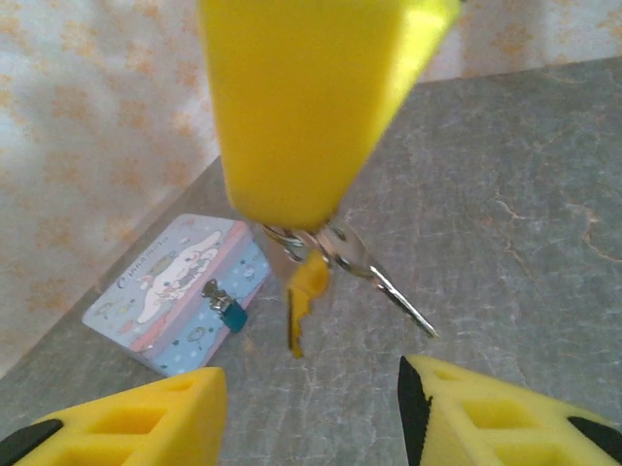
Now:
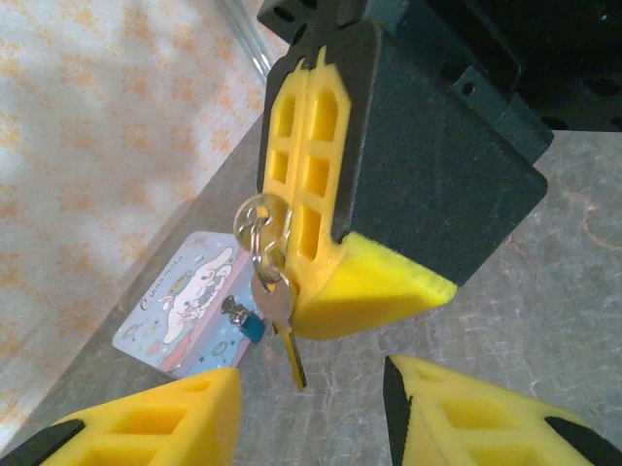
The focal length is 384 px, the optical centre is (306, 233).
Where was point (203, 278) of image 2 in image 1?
[187, 259]
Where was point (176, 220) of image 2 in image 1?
[165, 206]
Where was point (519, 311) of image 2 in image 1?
[514, 317]
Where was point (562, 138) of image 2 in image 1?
[566, 152]
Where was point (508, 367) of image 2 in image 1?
[500, 374]
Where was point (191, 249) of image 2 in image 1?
[178, 230]
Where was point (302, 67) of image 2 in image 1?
moved
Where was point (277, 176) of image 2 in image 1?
moved
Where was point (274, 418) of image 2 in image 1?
[247, 412]
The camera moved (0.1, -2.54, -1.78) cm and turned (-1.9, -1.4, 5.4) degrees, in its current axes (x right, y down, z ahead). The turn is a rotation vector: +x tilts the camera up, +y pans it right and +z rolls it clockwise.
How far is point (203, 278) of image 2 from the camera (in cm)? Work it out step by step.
Same point in image 1: (187, 259)
Lens distortion: small
With the camera's turn undone = (187, 259) rotated by (1.9, 1.4, -5.4) degrees = (200, 257)
Disparity in y = 257 - 278 = -21 px
Pixels from centre = 257 - 233 = 24 px
Depth = (focal length * move down - pixels from centre * move ahead) / disparity = (384 * (-2.54) - 24 * (-1.78)) / (-21) = (-975.36 - (-42.72)) / (-21) = -932.64 / (-21) = 44.4 cm
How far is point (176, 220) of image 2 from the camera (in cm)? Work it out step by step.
Same point in image 1: (165, 206)
Lens distortion: small
With the camera's turn undone = (165, 206) rotated by (1.9, 1.4, -5.4) degrees = (173, 206)
Disparity in y = 206 - 220 = -14 px
Pixels from centre = 206 - 233 = -27 px
Depth = (focal length * move down - pixels from centre * move ahead) / disparity = (384 * (-2.54) - (-27) * (-1.78)) / (-14) = (-975.36 - 48.06) / (-14) = -1023.42 / (-14) = 73.1 cm
